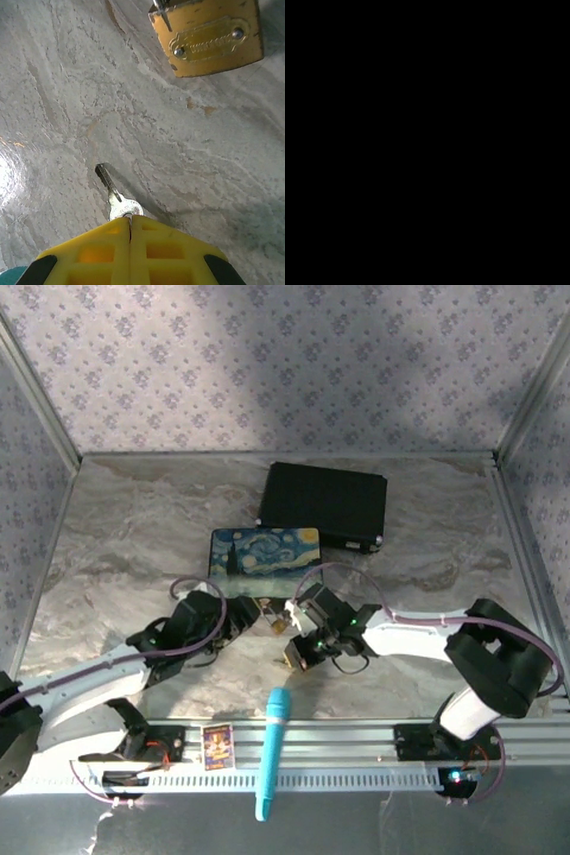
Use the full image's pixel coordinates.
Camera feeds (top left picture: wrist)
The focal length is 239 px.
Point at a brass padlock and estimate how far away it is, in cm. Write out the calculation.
Location: (207, 32)
Edge pixels: (157, 34), (260, 34)
Size in pixels = 260 - 157 = 103 px
True size ~ 3.0 cm
Depth = focal length * true size / size in pixels = 239 * 3.0 / 103 = 7.0 cm
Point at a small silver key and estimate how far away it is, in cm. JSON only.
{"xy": [115, 194], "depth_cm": 11.2}
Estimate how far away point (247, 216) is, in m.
0.086
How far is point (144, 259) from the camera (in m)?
0.062
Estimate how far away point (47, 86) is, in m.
0.130
